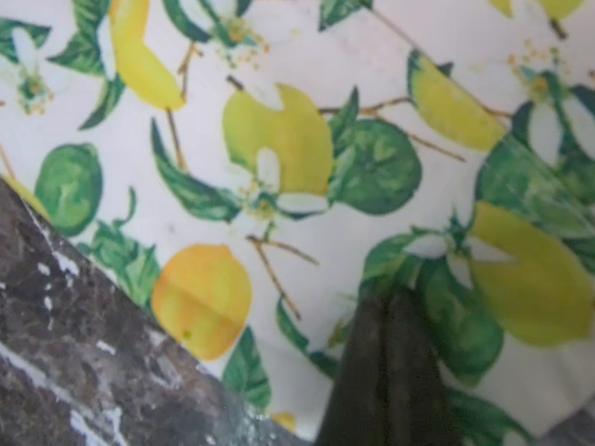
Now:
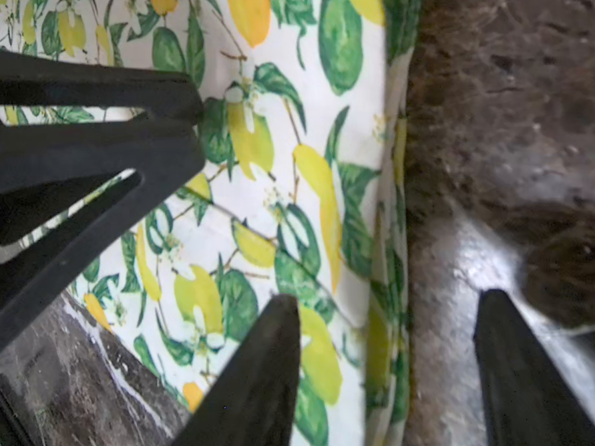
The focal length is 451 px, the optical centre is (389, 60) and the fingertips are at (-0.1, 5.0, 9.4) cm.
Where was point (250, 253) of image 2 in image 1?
[436, 114]
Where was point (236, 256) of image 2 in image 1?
[400, 106]
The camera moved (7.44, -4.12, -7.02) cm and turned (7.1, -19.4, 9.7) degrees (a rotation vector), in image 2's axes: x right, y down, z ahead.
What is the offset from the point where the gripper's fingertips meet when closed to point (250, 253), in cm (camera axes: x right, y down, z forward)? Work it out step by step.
In image 1: (436, 114)
Lens distortion: small
Without the rotation = (436, 114) rotated by (-7.1, 19.4, -9.7) degrees = (621, 157)
Parallax in x = 621 - 250 = 371 px
Pixels from centre = 621 - 389 = 232 px
Depth = (focal length * move right - pixels from centre * move ahead) / parallax = (451 * 7.44 - 232 * (-7.02)) / 371 = (3355.44 - (-1628.64)) / 371 = 4984.08 / 371 = 13.4 cm
Right of the camera: about -4.2 cm
Down from the camera: about 5.4 cm
Offset = (right, down, depth) - fingertips = (-4.2, 5.4, 13.4) - (-0.1, 5.0, 9.4) = (-4.1, 0.4, 4.0) cm
Between the fingers? no
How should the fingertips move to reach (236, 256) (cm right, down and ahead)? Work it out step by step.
In image 1: (400, 106)
Lens distortion: small
Without the rotation = (400, 106) rotated by (-7.1, 19.4, -9.7) degrees = (575, 153)
Parallax in x = 575 - 236 = 339 px
Pixels from centre = 575 - 389 = 186 px
Depth = (focal length * move right - pixels from centre * move ahead) / parallax = (451 * 7.44 - 186 * (-7.02)) / 339 = (3355.44 - (-1305.72)) / 339 = 4661.16 / 339 = 13.7 cm
Right of the camera: about -4.7 cm
Down from the camera: about 5.6 cm
Offset = (right, down, depth) - fingertips = (-4.7, 5.6, 13.7) - (-0.1, 5.0, 9.4) = (-4.6, 0.6, 4.3) cm
Between the fingers? no
